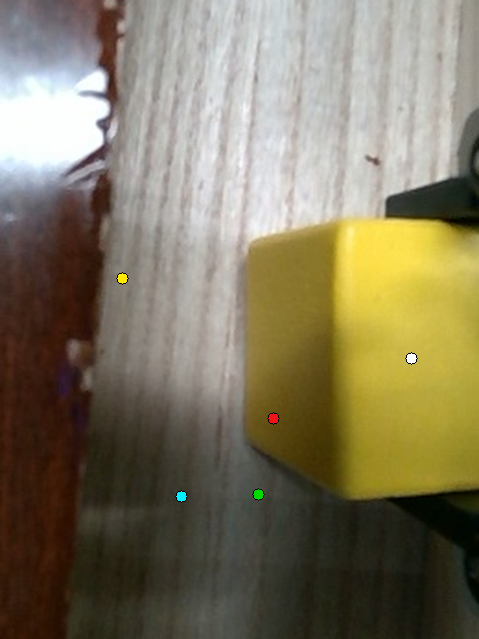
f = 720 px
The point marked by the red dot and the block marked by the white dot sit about four centimetres from each other.
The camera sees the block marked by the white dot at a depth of thirteen centimetres.
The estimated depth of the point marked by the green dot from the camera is seventeen centimetres.
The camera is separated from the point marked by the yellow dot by seventeen centimetres.
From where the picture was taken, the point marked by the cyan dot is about seventeen centimetres away.
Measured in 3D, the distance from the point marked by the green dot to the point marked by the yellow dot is six centimetres.
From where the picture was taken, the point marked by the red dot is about fifteen centimetres away.
